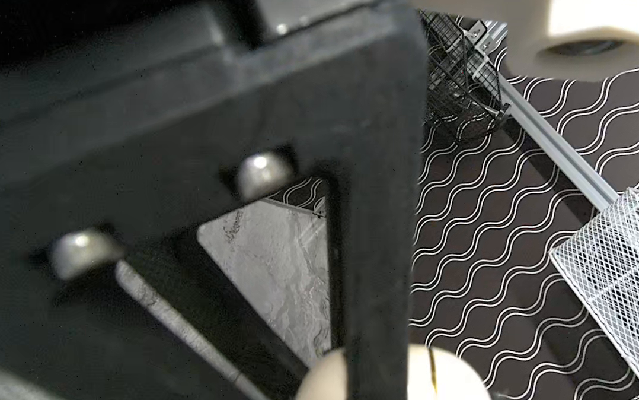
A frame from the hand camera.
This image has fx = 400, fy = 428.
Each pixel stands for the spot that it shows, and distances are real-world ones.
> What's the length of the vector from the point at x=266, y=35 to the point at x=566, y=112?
Approximately 643 mm.
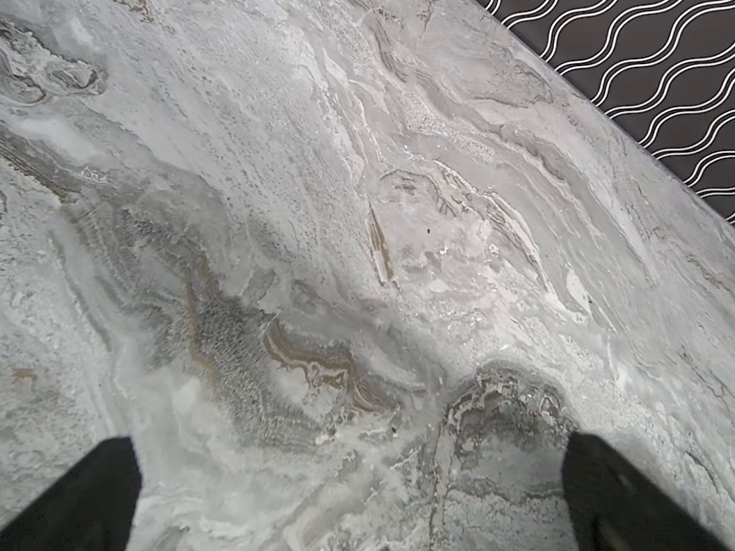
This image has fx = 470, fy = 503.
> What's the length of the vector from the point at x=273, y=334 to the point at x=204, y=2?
Approximately 208 mm.
